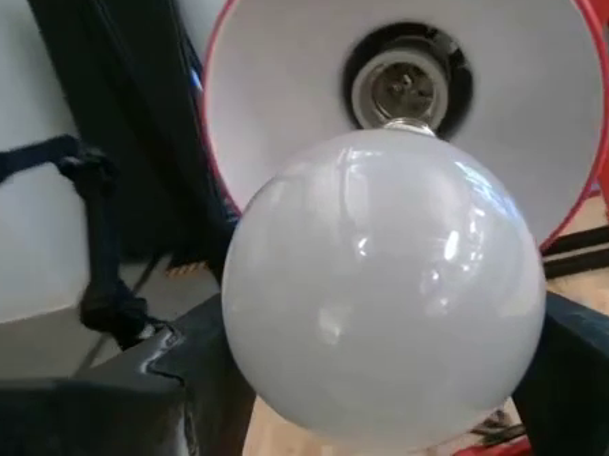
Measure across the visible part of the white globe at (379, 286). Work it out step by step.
Actual size ≈ 5.5 cm
Edge pixels: (238, 224), (532, 355)
Size in pixels = √((532 - 238)² + (355 - 224)²) = 322 px
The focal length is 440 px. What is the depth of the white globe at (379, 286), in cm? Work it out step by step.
Depth = focal length × actual size / size in pixels = 440 × 5.5 / 322 = 7.5 cm
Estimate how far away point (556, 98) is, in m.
0.134
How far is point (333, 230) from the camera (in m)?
0.071
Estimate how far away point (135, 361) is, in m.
0.062
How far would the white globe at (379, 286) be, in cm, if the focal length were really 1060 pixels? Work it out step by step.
Depth = focal length × actual size / size in pixels = 1060 × 5.5 / 322 = 18.1 cm
